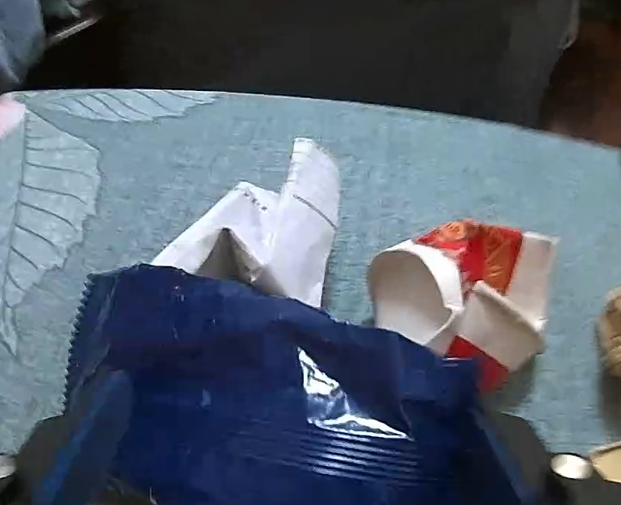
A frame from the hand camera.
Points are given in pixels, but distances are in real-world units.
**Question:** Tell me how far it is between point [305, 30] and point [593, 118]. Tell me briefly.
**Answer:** Going straight from point [305, 30] to point [593, 118] covers 120.9cm.

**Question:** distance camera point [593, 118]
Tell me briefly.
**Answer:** The photo places point [593, 118] at a depth of 125.6cm.

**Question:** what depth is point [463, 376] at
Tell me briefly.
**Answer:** Measured from the camera, point [463, 376] is 10.0cm away.

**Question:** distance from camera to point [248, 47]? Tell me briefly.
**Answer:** The depth at point [248, 47] is 54.1cm.

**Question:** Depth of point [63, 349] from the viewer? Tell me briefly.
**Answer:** Point [63, 349] has a depth from the camera of 15.5cm.

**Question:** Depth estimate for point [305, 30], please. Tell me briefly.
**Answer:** The camera is separated from point [305, 30] by 48.6cm.

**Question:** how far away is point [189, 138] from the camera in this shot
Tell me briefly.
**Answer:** Looking through the camera, point [189, 138] is about 24.2cm away.

